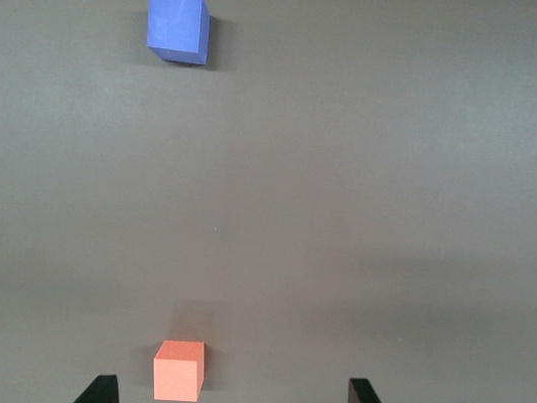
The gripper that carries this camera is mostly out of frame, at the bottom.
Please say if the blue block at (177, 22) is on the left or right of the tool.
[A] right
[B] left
B
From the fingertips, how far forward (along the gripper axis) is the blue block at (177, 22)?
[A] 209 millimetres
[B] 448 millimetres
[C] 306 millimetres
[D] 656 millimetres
C
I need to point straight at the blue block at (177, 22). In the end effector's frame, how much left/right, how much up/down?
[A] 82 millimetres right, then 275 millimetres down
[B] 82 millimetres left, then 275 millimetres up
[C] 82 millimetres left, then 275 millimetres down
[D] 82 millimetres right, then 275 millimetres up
B
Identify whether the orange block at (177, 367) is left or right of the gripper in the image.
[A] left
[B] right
A
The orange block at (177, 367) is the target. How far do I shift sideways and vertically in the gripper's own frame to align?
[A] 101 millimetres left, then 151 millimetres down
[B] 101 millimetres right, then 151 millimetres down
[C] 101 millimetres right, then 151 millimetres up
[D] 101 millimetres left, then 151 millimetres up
A
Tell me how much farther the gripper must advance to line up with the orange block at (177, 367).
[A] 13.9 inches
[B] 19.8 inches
A
